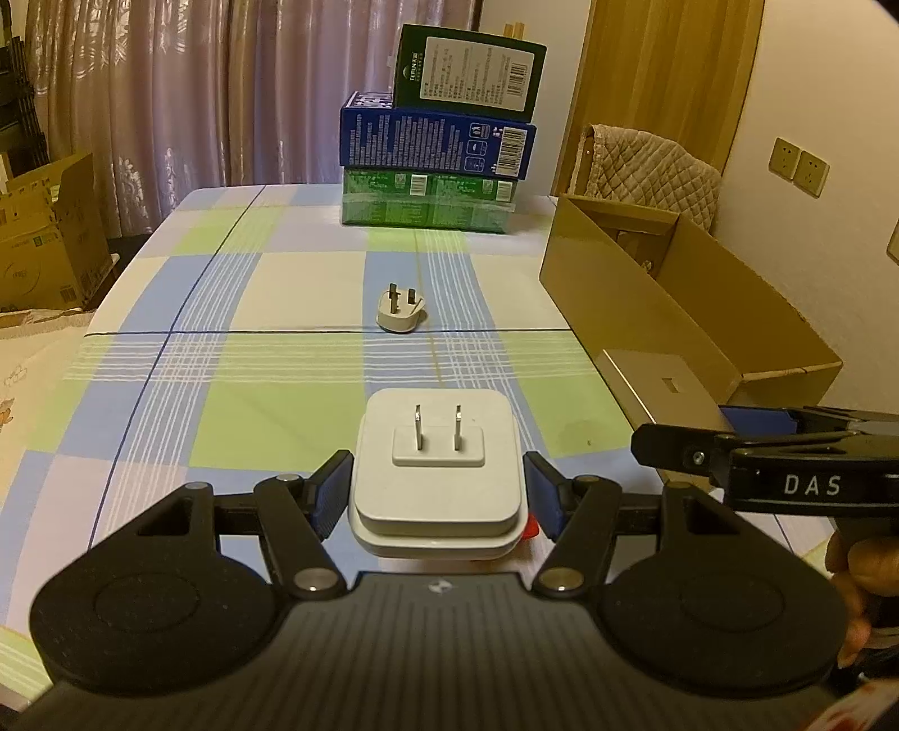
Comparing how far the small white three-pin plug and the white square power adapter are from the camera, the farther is the small white three-pin plug.
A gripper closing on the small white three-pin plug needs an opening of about 0.048 meters.
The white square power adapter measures 0.055 meters across.
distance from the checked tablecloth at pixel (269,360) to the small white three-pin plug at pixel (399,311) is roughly 0.141 meters
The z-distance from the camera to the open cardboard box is 0.522 meters.
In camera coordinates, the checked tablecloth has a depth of 0.383 meters.
